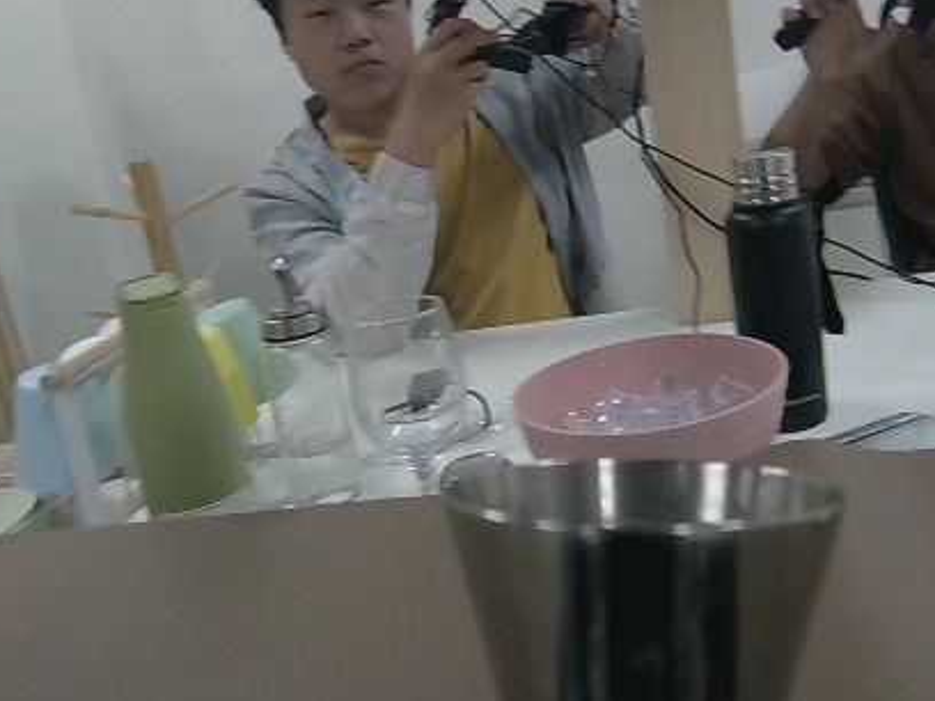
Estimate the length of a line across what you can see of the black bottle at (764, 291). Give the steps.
Actual size ~ 7.0 cm
Opposite edges: (734, 294), (818, 287)
Apparent size = sqrt((818 - 734)**2 + (294 - 287)**2) = 84 px
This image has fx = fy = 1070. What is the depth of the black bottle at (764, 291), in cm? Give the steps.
Distance = focal length * actual size / apparent size = 1070 * 7.0 / 84 = 89.2 cm
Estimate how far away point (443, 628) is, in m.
0.482
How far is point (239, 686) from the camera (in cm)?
46.7
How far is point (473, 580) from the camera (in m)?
0.120
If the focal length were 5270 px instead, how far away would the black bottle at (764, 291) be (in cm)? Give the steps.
Distance = focal length * actual size / apparent size = 5270 * 7.0 / 84 = 439.2 cm
